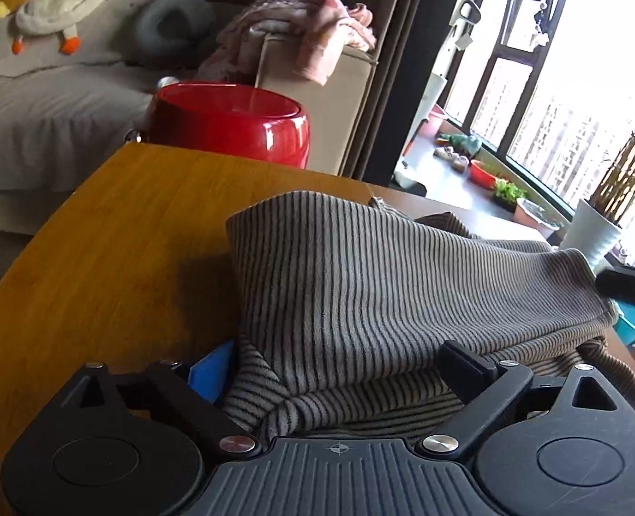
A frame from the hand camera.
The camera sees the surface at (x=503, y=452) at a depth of 5 cm.
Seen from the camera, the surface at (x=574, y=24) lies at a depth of 159 cm.
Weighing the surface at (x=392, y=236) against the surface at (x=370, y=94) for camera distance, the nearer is the surface at (x=392, y=236).
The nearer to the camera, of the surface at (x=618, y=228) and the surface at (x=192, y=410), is the surface at (x=192, y=410).
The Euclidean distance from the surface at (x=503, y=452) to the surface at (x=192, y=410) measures 7 cm.
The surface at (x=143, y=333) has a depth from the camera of 15 cm.
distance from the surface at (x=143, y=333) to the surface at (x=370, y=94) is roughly 88 cm
